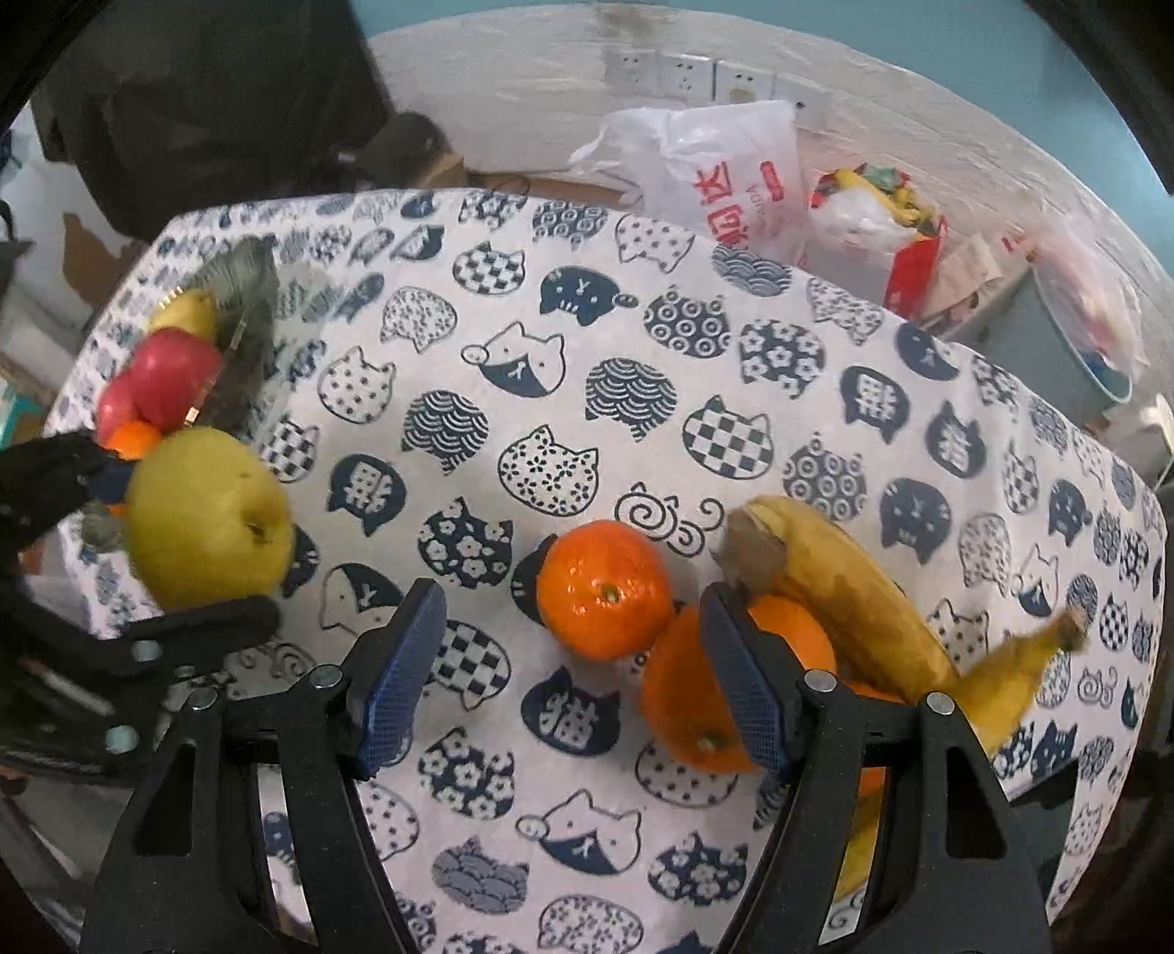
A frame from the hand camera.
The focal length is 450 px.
Work out whether the orange at (605, 601) or the cat-print cloth at (491, 372) is the more distant one. -> cat-print cloth
More than 7.5cm wide: is that true of the orange at (605, 601)? -> no
Looking at this photo, is the red apple at (189, 362) or the banana at (780, 544) farther from where the picture was taken? -> red apple
